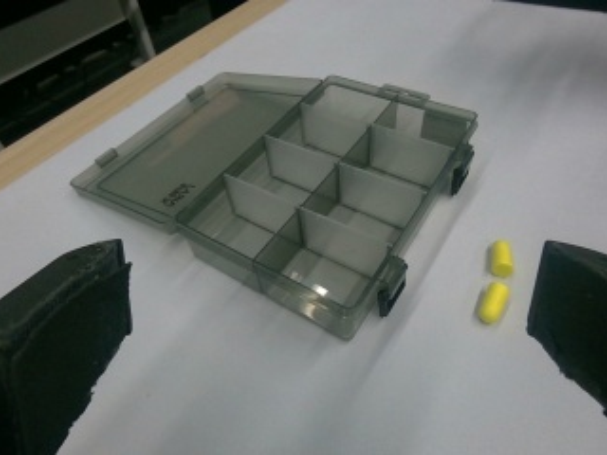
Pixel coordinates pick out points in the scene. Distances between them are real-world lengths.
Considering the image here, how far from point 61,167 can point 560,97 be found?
467mm

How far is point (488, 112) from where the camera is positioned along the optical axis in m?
0.380

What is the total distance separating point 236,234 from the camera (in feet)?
0.995

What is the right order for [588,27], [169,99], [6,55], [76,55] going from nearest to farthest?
1. [169,99]
2. [588,27]
3. [6,55]
4. [76,55]

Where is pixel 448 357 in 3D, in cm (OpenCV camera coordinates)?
(8.2, 7.4, 23.6)

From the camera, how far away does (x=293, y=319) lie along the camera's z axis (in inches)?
10.13

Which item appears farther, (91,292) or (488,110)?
(488,110)

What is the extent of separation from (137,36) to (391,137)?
1846mm

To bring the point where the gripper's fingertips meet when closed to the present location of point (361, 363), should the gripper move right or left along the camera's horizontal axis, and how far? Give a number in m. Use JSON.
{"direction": "right", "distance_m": 0.027}

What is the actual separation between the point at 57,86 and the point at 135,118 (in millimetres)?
1858

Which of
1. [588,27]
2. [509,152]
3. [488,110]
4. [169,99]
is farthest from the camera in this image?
[588,27]

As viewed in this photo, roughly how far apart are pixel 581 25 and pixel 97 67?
6.908 ft

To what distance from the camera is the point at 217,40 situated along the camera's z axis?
1.707 feet

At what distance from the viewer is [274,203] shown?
0.274m

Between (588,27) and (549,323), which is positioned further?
(588,27)

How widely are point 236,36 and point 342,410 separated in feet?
1.509

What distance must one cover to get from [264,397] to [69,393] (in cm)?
17.7

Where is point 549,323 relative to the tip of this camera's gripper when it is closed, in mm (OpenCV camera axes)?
(44, 12, -28)

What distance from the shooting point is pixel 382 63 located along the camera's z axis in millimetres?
449

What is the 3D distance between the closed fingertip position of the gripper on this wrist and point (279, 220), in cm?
17.3

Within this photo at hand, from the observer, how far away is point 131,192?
33.2 cm

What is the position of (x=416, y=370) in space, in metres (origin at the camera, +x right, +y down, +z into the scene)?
(0.063, 0.081, 0.233)

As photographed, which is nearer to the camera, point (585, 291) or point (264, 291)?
point (585, 291)

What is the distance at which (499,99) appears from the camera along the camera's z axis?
0.392m

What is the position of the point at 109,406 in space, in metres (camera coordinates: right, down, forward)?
(-0.111, 0.102, 0.230)

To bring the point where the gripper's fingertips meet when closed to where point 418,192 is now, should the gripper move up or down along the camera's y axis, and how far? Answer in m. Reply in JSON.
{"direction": "up", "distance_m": 0.030}

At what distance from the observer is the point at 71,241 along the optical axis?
1.022ft
